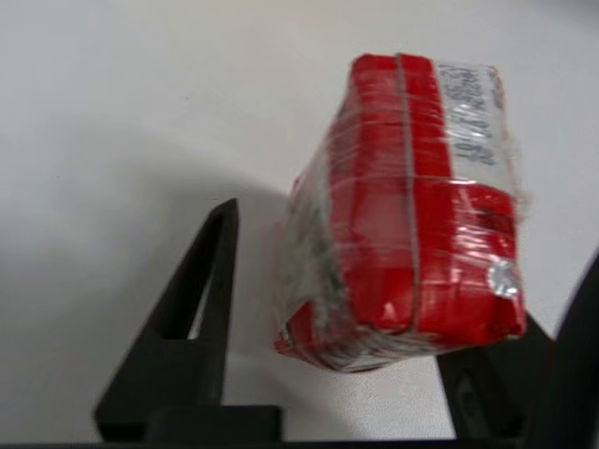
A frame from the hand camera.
pixel (370,166) depth (from camera): 6.7 cm
d(the milk located at (407,206), pixel (579,145)): 16.3 cm
nearer the camera, pixel (6,300) or the milk located at (407,206): the milk located at (407,206)
depth at pixel (5,301): 12.7 cm
farther of pixel (579,145) and pixel (505,224): pixel (579,145)
